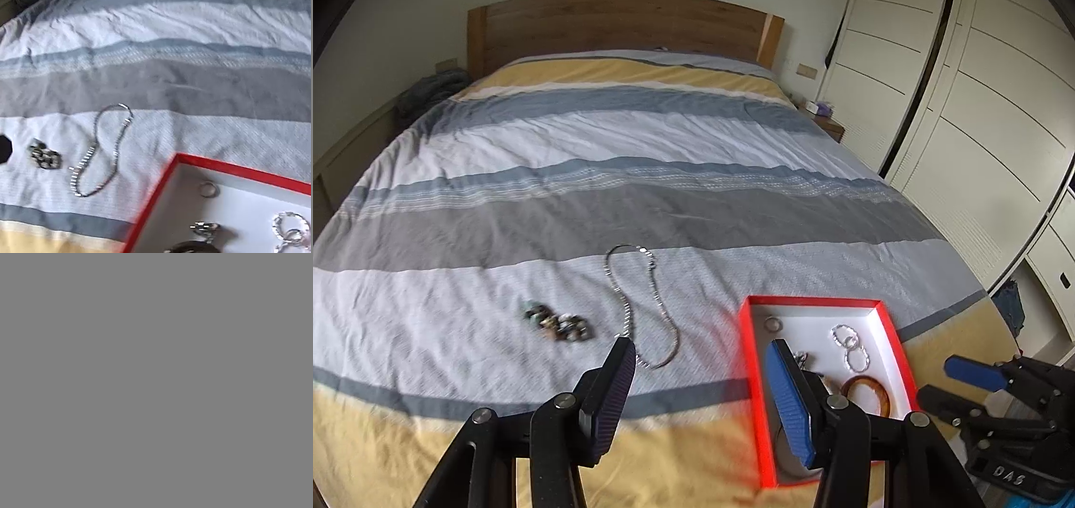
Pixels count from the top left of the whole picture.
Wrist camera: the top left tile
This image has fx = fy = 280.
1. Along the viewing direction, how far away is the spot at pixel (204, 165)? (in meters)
around 0.301 m
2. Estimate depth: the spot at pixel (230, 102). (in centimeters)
around 41.3 cm
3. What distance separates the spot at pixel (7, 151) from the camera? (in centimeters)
around 15.9 cm
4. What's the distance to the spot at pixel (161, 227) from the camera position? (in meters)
around 0.280 m
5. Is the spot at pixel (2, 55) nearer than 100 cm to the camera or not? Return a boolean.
true
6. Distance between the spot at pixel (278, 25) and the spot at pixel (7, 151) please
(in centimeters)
around 70.4 cm
